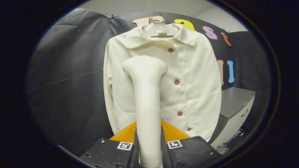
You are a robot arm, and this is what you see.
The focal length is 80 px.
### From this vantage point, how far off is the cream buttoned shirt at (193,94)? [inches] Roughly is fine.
8 in

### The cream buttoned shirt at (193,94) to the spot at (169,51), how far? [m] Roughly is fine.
0.16 m

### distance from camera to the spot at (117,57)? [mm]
222 mm

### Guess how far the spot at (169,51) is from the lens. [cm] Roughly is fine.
21 cm

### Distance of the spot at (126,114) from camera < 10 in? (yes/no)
yes

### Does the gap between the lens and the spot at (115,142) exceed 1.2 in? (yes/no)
yes

